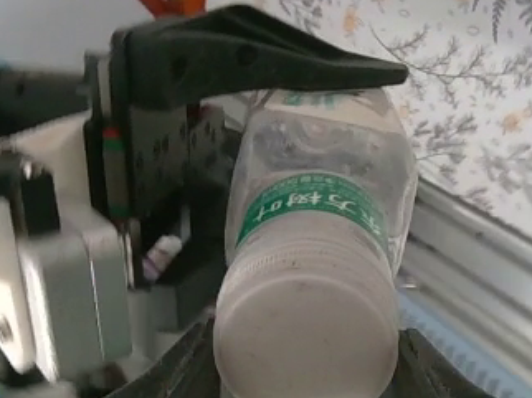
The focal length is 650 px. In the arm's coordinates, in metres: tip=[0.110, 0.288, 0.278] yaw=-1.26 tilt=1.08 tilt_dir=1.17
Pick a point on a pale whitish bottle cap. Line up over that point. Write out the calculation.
Pale whitish bottle cap: at (308, 301)
Spot straight below the gripper: (309, 336)
Offset right in the image ≈ 0.009 m
Offset up in the image ≈ 0.013 m
Image right, in the arm's axes = (cos(yaw), sin(yaw)) = (cos(-1.26), sin(-1.26)) = (0.306, -0.952)
Image up, in the arm's axes = (-sin(yaw), cos(yaw)) = (0.952, 0.306)
Move = offset right · image right + offset up · image up = 0.009 · (0.306, -0.952) + 0.013 · (0.952, 0.306) = (0.015, -0.005) m
Goal = tip + move = (0.110, 0.288) + (0.015, -0.005) = (0.125, 0.283) m
Length of the move = √(0.015² + (-0.005)²) = 0.016 m
Lined up before moving (within 0.02 m)? 0.016 < 0.02, so yes
